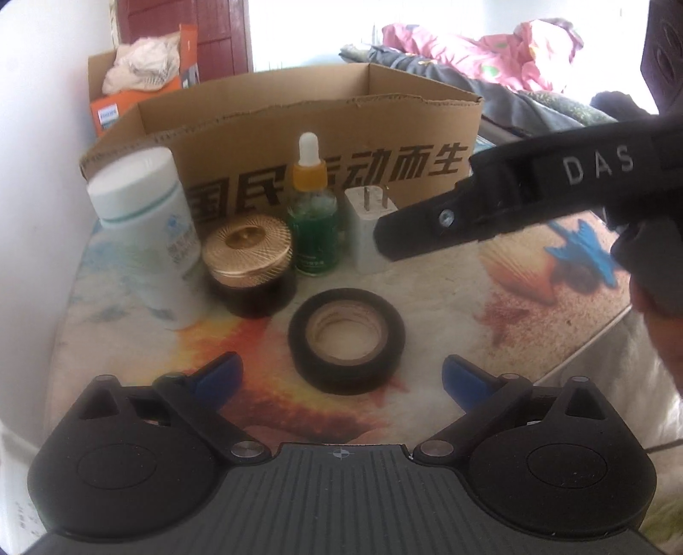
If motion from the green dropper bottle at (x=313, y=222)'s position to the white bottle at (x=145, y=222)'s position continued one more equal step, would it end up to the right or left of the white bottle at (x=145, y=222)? left
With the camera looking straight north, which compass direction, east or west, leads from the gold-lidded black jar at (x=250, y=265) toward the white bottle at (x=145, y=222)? west
